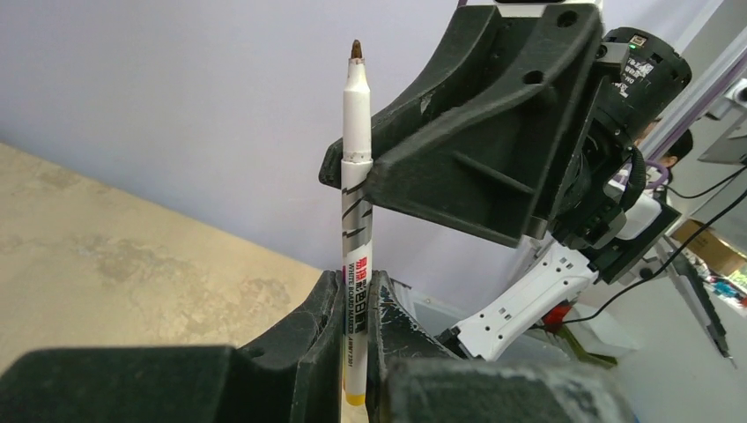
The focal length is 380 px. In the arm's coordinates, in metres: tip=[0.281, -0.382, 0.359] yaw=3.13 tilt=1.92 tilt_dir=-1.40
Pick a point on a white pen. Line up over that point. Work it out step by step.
White pen: at (357, 221)
Where the gripper would land: (360, 276)
Offset right in the picture ≈ -0.015 m
Offset up in the picture ≈ -0.019 m, after correcting for the viewing angle (in raw pixels, the point is above the landing spot)
Picture right, in the arm's axes = (cos(yaw), sin(yaw)) = (cos(3.13), sin(3.13)) = (-1.000, 0.012)
Picture up, in the arm's axes = (-sin(yaw), cos(yaw)) = (-0.012, -1.000)
Move = offset right · picture right + offset up · picture up = -0.015 · (-1.000, 0.012) + (-0.019) · (-0.012, -1.000) = (0.015, 0.019) m
New position = tip + move = (0.281, -0.382) + (0.015, 0.019) = (0.296, -0.363) m
Distance to move = √(0.015² + 0.019²) = 0.024 m
Lined up before the move (within 0.02 m)? 0.024 ≥ 0.02, so no
